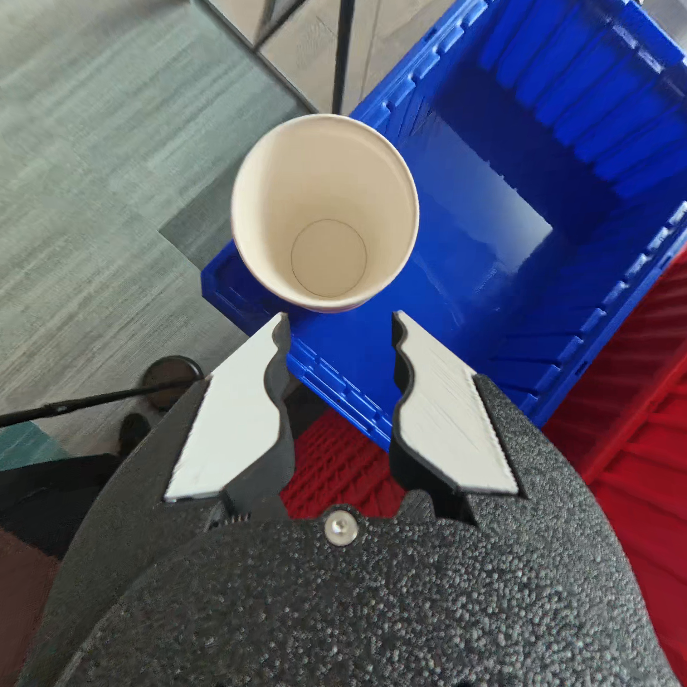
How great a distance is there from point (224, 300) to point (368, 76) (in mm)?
1689

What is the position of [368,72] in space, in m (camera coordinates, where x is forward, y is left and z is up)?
(1.356, -0.119, 1.273)

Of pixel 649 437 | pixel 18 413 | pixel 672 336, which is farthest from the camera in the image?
pixel 18 413

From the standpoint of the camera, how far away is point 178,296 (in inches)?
49.67

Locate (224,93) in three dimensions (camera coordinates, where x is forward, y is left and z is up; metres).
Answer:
(1.301, 0.539, 1.129)

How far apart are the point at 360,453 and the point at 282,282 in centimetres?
56.3

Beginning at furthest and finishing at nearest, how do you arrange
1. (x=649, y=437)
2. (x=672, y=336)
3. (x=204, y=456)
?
(x=672, y=336) → (x=649, y=437) → (x=204, y=456)

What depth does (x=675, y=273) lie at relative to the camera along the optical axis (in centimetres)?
33.4

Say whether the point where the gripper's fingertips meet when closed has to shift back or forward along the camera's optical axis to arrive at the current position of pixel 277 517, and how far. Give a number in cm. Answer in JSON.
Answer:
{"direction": "back", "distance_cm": 9.6}

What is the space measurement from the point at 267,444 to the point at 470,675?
5.2 cm

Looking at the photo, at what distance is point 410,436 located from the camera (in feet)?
0.242

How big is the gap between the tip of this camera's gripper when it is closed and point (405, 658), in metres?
0.128

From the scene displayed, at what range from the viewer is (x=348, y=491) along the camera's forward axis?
1.816 ft

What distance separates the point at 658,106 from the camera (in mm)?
270

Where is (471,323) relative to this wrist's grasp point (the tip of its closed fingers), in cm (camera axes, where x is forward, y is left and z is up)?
(17.8, -14.8, 0.9)

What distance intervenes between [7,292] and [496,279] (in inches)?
70.42

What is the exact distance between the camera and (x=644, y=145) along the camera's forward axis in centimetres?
29.6

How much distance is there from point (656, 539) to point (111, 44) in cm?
215.7

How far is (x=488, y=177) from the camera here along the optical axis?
1.105 ft

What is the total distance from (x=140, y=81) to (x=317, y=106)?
779 mm

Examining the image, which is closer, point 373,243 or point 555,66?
point 373,243

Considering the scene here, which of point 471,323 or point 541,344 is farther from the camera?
point 471,323

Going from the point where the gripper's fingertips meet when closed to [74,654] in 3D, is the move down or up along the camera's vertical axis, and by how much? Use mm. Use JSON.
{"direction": "down", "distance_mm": 58}

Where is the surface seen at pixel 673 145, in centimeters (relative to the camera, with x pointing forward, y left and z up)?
(28.2, -32.3, 19.4)

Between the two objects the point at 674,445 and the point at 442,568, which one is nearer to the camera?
the point at 442,568

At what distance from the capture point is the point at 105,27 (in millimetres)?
1255

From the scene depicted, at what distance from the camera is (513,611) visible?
0.139ft
